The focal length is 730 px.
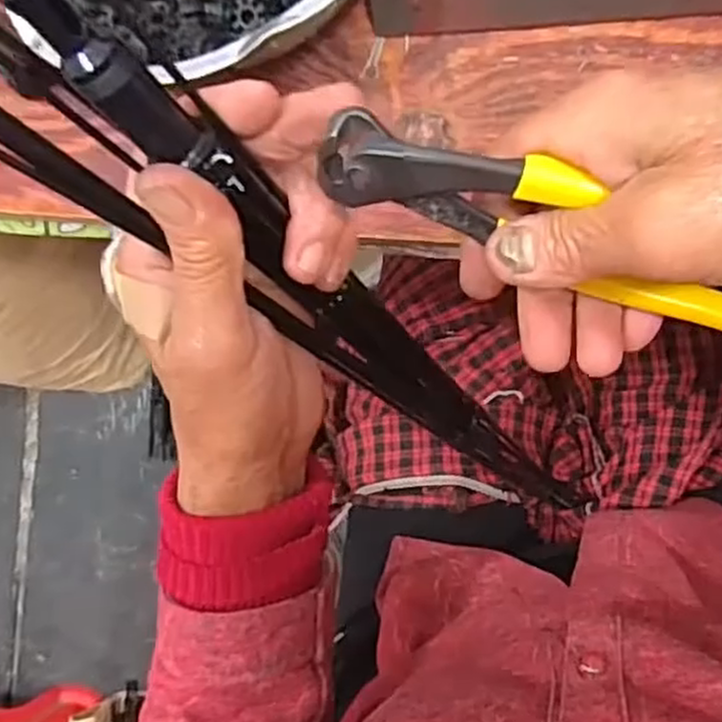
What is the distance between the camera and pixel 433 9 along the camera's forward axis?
407 mm

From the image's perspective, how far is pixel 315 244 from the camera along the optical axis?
0.866ft

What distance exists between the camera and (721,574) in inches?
18.20

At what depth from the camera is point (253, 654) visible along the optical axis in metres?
0.317

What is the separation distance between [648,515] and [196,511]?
334mm

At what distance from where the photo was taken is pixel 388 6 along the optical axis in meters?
0.409

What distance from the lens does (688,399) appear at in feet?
1.845

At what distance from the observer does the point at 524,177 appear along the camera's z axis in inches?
8.40

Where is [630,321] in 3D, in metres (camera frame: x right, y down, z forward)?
(0.098, -0.013, 0.248)

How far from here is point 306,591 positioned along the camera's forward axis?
332 mm

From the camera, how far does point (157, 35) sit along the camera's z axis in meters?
0.417

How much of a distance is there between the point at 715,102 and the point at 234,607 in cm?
25.4

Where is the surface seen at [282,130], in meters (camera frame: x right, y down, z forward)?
(-0.021, -0.072, 0.244)

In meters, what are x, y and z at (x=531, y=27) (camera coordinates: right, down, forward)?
(0.098, -0.180, 0.399)
